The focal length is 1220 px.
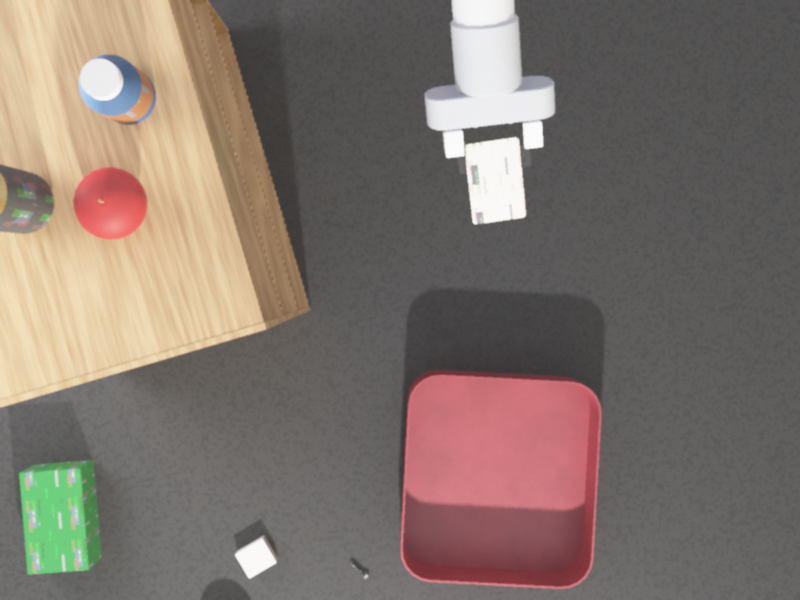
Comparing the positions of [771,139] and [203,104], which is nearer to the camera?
[203,104]

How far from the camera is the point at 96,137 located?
3.411 feet

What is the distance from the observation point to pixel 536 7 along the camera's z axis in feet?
5.133

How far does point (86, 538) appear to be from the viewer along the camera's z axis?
4.971 ft

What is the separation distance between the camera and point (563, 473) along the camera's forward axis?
1.575m

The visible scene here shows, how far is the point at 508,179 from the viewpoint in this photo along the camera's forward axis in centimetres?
122.4

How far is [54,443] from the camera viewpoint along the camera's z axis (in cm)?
157.6

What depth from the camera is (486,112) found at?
116.9 cm

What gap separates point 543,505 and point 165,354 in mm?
693

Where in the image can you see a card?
(495, 180)

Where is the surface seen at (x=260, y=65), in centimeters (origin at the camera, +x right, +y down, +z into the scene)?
(-17.9, -30.1, 156.6)

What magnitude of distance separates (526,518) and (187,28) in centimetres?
76.1

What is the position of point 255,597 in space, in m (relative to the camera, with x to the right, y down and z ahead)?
(-0.188, 0.386, 1.581)

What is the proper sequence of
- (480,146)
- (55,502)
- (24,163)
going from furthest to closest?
(55,502)
(480,146)
(24,163)

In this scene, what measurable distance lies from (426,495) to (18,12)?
2.678 feet

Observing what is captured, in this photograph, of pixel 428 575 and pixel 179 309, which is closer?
pixel 179 309

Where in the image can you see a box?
(60, 517)

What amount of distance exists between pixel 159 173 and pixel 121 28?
0.418ft

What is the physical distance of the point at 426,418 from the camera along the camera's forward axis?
157.3cm
